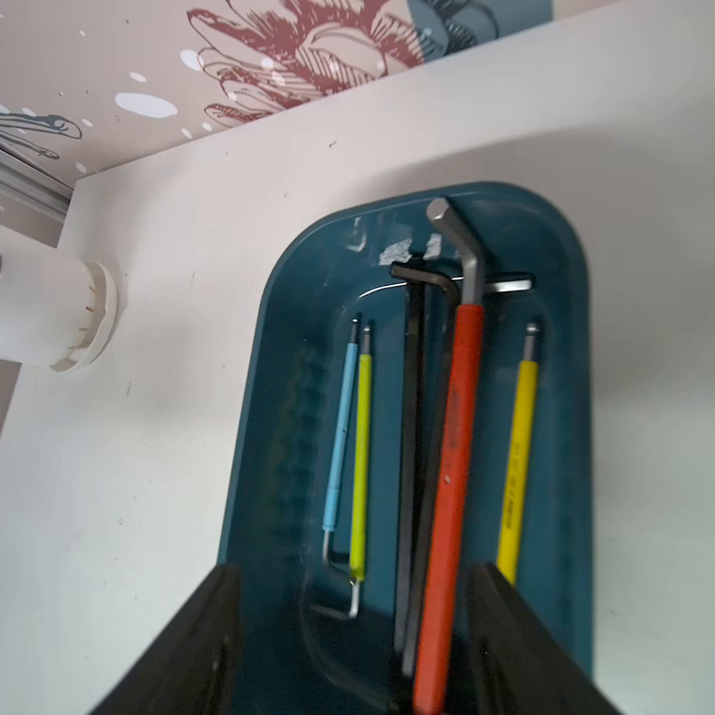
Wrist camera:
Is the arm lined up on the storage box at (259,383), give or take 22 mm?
Nope
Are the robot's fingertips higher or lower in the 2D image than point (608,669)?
Higher
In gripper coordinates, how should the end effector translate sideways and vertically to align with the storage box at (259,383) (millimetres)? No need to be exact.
50 mm to the left, then 23 mm down
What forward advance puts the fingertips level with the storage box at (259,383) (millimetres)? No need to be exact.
Approx. 126 mm
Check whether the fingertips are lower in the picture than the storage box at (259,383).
Yep
